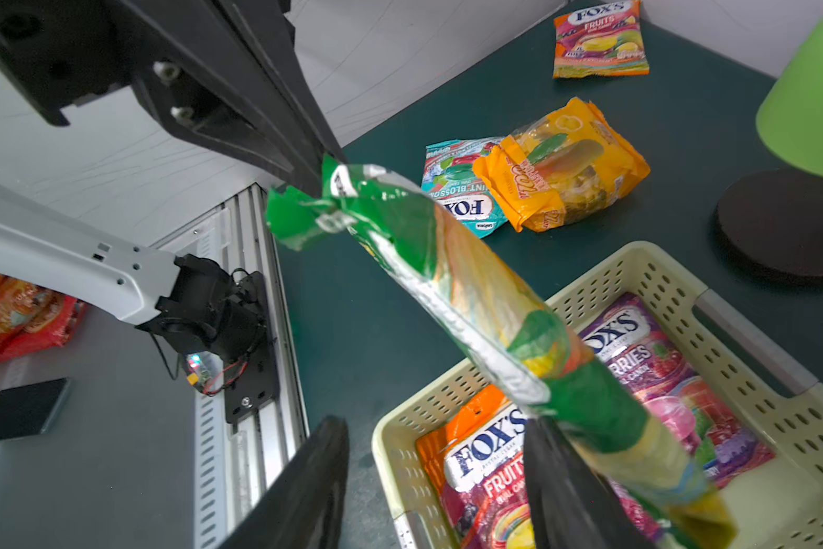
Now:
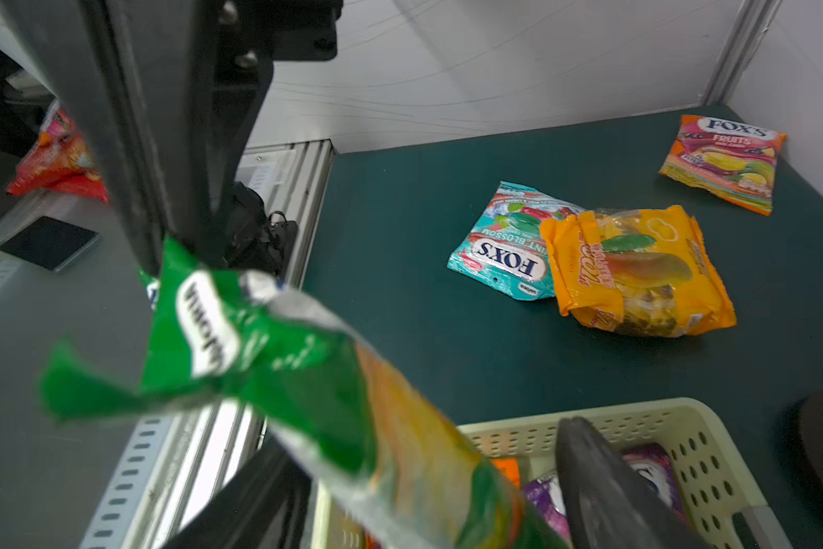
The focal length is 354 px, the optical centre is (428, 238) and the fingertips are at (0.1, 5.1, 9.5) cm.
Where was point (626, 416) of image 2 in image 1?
[592, 280]
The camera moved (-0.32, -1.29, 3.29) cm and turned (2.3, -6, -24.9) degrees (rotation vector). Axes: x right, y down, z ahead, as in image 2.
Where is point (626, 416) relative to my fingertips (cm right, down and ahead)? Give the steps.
Same point in image 1: (592, 280)
Lens distortion: small, but non-square pixels can throw off triangulation
Depth ≈ 27.5 cm
Right of the camera ≈ 15.4 cm
Down from the camera ≈ 13.0 cm
Offset = (right, down, depth) - fingertips = (15.4, 13.0, 27.5) - (0.1, 5.1, 9.5) = (15.3, 7.9, 18.0) cm
Would closing now pinch that exact spot? no
